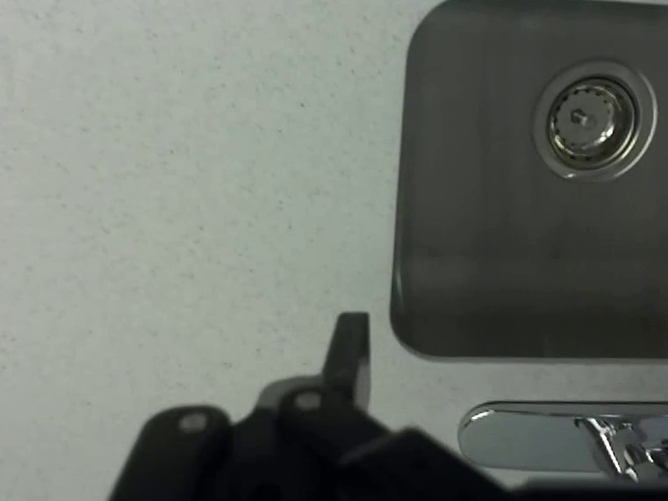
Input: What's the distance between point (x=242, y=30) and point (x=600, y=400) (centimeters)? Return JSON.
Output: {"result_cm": 38.4}
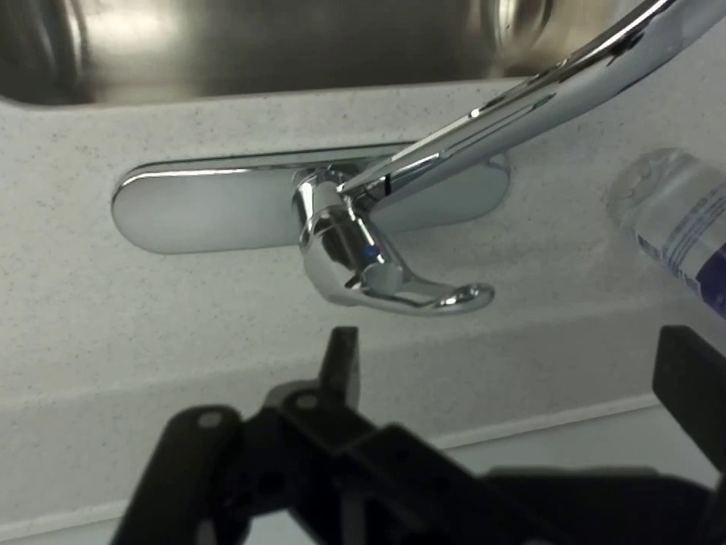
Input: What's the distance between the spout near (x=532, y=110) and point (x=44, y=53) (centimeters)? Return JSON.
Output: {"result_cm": 34.6}
